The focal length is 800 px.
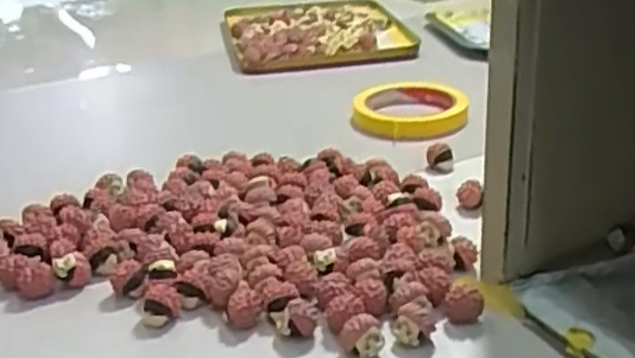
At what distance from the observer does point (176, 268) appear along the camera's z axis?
17.86 inches

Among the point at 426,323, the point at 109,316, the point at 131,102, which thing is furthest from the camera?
the point at 131,102

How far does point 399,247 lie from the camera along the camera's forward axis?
461 mm

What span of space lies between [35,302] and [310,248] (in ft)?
0.520

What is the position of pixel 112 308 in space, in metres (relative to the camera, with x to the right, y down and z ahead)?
(-0.113, 0.072, 0.447)

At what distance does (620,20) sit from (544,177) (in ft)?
0.336

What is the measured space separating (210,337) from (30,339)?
0.100 m

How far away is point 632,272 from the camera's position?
424 millimetres

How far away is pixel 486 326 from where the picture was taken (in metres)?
0.419

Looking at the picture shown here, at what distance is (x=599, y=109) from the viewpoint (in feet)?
1.517

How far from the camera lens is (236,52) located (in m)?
0.855

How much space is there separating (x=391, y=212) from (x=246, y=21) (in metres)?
0.485

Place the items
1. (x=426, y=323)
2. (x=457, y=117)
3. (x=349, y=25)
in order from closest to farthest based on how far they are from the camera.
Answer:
(x=426, y=323) < (x=457, y=117) < (x=349, y=25)

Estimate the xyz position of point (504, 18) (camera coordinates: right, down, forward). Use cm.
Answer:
(9.1, -7.8, 38.9)

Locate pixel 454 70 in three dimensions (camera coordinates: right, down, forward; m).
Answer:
(0.147, -0.117, 0.865)

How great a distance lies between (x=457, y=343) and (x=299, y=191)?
0.171m

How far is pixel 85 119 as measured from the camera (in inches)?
34.13

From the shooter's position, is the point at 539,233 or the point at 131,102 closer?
the point at 539,233

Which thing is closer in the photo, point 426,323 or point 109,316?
point 426,323

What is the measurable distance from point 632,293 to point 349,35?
1.837 ft

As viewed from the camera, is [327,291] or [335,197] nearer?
[327,291]

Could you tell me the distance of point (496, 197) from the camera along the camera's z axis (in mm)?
428

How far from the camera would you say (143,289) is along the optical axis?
17.31 inches
